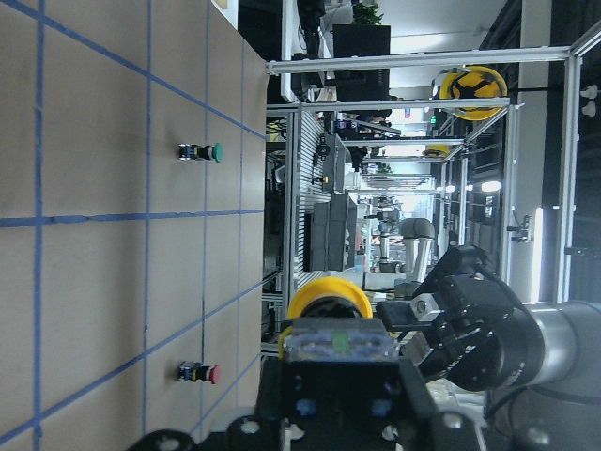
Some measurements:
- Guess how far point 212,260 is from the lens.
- 1040 mm
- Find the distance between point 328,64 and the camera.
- 1375 mm
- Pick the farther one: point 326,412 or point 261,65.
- point 261,65
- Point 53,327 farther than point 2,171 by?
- 78 mm
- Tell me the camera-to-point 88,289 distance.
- 609 mm
